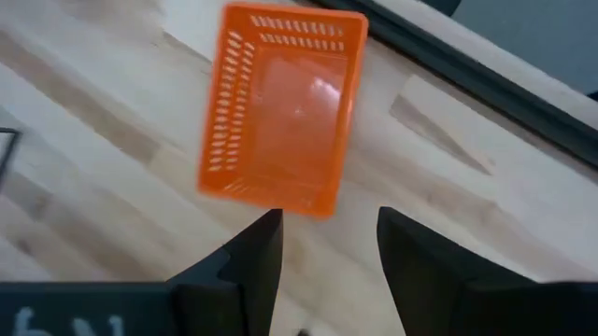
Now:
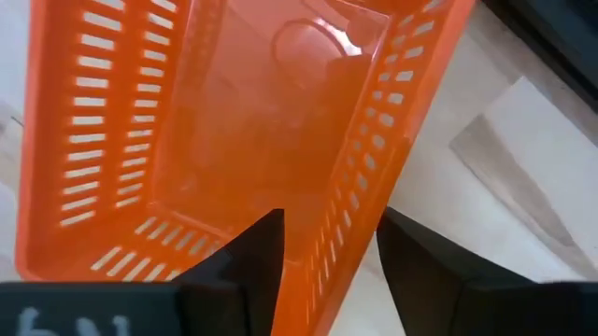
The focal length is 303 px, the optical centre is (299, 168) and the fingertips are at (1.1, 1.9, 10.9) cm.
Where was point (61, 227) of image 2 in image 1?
[209, 171]
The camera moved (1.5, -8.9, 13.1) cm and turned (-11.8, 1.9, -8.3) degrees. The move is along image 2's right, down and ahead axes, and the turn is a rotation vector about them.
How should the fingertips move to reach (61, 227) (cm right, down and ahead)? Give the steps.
Same point in image 1: (209, 171)
Lens distortion: small
Without the rotation = (209, 171) rotated by (11.8, -1.9, 8.3) degrees = (201, 93)
Disparity in x = 201 - 61 = 140 px
Pixels from centre = 201 - 299 = -98 px
Depth = (focal length · move right - pixels from centre · move ahead) / disparity = (303 · 1.5 - (-98) · 13.1) / 140 = (454.5 - (-1283.8)) / 140 = 1738.3 / 140 = 12.4 cm
Right of the camera ≈ -9.9 cm
Down from the camera ≈ 2.4 cm
From the fingertips = (right, down, depth) - fingertips = (-9.9, 2.4, 12.4) - (1.1, 1.9, 10.9) = (-11.0, 0.5, 1.5) cm
Would closing now pinch that exact spot? no
